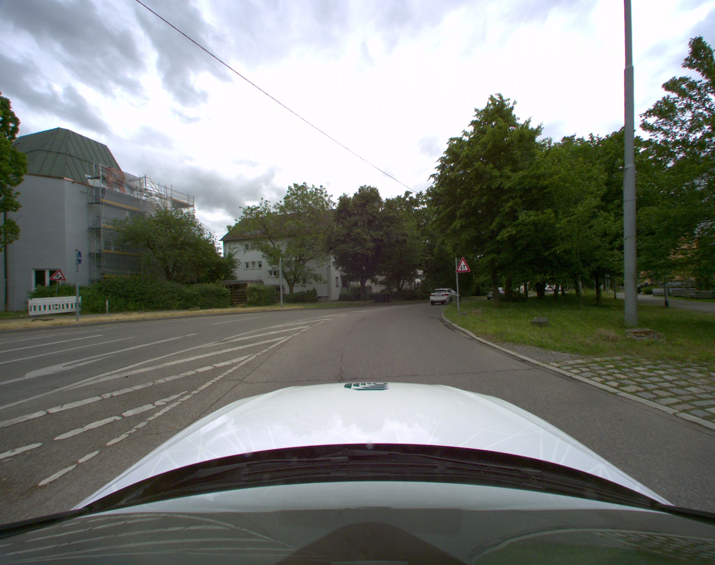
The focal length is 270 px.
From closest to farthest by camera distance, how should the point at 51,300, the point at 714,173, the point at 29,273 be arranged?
the point at 714,173
the point at 51,300
the point at 29,273

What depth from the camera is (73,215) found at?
20.7 metres

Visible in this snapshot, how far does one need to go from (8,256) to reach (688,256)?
117ft

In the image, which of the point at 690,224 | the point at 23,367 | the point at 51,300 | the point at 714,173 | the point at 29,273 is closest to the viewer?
the point at 23,367

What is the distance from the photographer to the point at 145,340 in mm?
7381

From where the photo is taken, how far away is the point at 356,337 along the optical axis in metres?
7.86

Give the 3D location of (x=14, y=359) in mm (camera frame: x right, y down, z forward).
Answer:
(-7076, 1580, 5444)

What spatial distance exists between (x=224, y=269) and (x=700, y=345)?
120 feet

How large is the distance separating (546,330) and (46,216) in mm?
31535

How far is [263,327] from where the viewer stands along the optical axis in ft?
31.1

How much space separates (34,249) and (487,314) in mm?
30411

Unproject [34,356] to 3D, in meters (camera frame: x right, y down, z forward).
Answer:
(-6.98, 1.57, 5.69)

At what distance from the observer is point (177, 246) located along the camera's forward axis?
931 inches

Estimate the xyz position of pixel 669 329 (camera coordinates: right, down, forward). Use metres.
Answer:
(7.59, 1.18, 6.62)

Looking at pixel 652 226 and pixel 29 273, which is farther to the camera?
pixel 29 273

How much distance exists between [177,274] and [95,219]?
764 centimetres

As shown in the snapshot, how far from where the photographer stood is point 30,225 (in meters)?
19.3

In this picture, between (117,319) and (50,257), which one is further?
(50,257)

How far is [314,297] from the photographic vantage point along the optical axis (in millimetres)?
33119

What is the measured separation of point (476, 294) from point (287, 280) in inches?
1295

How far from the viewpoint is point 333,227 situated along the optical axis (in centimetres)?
2401

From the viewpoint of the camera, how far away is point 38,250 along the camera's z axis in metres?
19.5

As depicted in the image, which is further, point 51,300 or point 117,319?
point 51,300
